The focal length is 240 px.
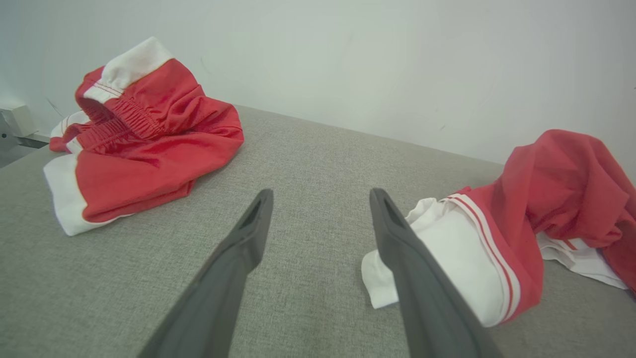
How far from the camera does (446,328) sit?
0.182 ft

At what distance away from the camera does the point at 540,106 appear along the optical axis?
0.533 m

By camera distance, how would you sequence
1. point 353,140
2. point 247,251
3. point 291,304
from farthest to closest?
point 353,140 > point 291,304 > point 247,251

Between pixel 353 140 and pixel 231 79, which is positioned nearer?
pixel 353 140

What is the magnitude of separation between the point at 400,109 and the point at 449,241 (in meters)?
0.462

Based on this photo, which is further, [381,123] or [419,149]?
[381,123]

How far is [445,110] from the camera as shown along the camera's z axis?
0.562 metres

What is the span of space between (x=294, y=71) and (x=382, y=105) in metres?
0.217

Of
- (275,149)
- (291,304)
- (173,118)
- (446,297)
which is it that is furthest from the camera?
(275,149)

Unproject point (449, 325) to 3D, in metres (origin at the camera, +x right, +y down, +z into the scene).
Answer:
(0.031, 0.032, 0.056)

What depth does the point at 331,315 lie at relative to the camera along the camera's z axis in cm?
16.5

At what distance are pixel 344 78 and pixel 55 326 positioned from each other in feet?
1.878

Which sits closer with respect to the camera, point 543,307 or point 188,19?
point 543,307

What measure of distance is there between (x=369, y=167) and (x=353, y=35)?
34.5 centimetres

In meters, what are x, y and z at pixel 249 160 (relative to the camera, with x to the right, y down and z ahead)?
(-0.080, -0.034, 0.282)

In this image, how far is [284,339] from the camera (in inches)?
5.95

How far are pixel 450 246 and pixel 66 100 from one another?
0.952m

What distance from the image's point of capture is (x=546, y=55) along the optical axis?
479mm

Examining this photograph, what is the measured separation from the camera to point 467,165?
0.392 m

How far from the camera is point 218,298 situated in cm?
6.7

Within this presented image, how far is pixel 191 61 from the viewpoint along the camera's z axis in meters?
0.551

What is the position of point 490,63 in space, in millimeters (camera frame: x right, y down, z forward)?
(368, -269, 500)
